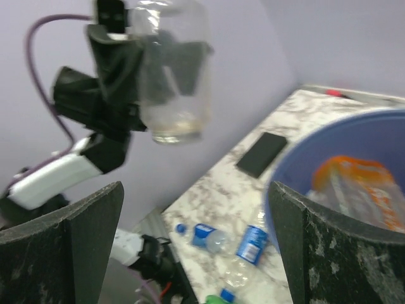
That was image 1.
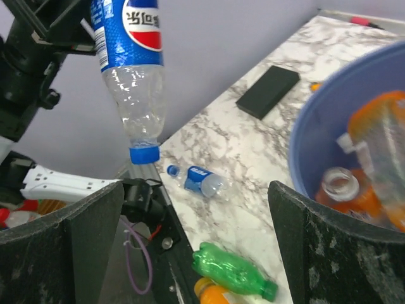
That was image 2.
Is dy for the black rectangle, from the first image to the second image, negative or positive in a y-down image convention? negative
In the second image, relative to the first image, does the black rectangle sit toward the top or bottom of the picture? top
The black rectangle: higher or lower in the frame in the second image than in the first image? higher
